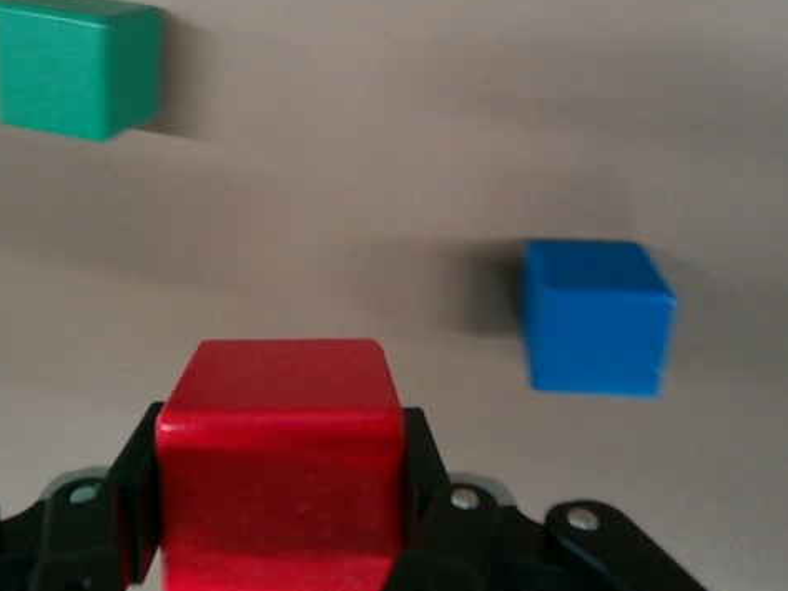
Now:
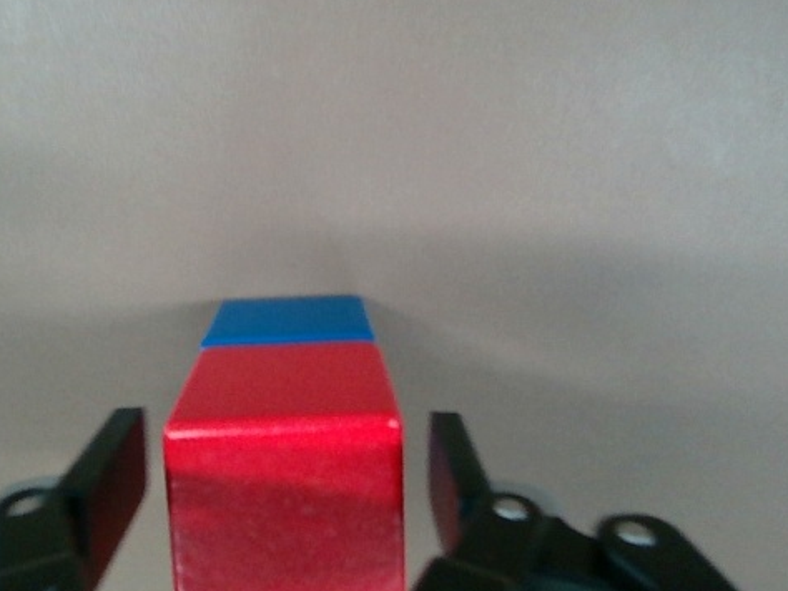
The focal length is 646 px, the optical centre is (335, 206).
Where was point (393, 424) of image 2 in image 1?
moved
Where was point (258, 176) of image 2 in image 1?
[575, 151]
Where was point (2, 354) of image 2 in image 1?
[366, 270]
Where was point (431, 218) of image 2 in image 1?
[718, 188]
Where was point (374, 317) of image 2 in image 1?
[656, 261]
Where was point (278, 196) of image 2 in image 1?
[590, 167]
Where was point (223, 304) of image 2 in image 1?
[537, 246]
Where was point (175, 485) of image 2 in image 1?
moved
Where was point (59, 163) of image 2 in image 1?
[417, 136]
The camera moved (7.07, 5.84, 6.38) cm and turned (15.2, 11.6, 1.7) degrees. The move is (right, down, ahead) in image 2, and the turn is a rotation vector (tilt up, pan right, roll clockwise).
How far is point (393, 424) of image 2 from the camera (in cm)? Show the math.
Match in image 1: it moved, so can't triangulate
Depth ~ 13.1 cm
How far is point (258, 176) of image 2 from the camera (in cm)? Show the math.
Match in image 1: (575, 151)
Lens distortion: small
With the camera's turn undone = (575, 151) rotated by (-15.2, -11.6, -1.7) degrees = (437, 318)
Shift in x = 437 - 258 = 179 px
Pixels from centre = 437 - 335 = 102 px
Depth = (focal length * move right - pixels from centre * move ahead) / shift = (646 * 7.07 - 102 * 6.38) / 179 = (4567.22 - 650.76) / 179 = 3916.46 / 179 = 21.9 cm
